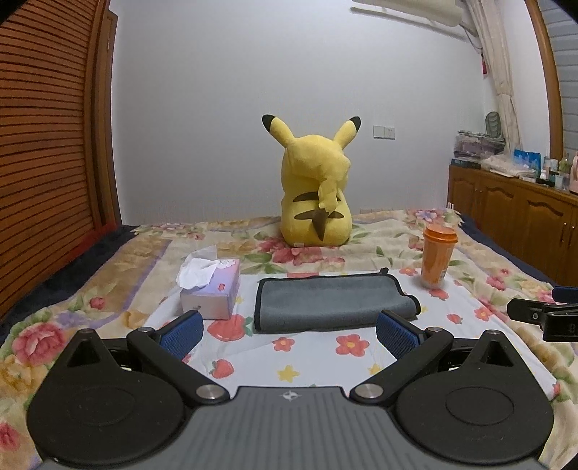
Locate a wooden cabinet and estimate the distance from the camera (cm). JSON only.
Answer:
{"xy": [517, 217], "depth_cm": 113.5}

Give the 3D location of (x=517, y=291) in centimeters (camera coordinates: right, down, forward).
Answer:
(60.6, 11.1, 52.4)

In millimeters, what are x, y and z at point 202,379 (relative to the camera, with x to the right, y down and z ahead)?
(-24, 36, 65)

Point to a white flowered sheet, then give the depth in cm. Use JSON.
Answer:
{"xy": [347, 362], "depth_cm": 36.0}

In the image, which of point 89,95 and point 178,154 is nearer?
point 89,95

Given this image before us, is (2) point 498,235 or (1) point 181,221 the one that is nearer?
(2) point 498,235

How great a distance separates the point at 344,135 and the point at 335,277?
21.27 inches

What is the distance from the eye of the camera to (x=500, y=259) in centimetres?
70.8

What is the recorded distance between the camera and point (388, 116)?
5.372 ft

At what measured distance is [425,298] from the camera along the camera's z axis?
51.2 cm

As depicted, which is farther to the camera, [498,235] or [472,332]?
[498,235]

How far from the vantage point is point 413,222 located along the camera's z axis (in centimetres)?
104.6

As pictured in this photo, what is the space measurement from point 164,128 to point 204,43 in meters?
0.66

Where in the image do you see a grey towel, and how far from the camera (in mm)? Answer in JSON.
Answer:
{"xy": [332, 302], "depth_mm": 495}

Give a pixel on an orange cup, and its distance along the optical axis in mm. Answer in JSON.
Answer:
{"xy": [437, 260], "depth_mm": 520}

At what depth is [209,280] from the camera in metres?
0.47

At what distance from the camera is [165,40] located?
129.4cm

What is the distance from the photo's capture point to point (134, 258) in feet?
2.26

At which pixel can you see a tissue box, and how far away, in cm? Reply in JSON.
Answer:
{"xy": [211, 289], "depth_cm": 45.0}

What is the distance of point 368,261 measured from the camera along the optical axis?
726 mm

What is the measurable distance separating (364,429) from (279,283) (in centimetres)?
52.4

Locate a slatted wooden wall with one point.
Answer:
[47, 145]

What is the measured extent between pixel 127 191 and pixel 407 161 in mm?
2058
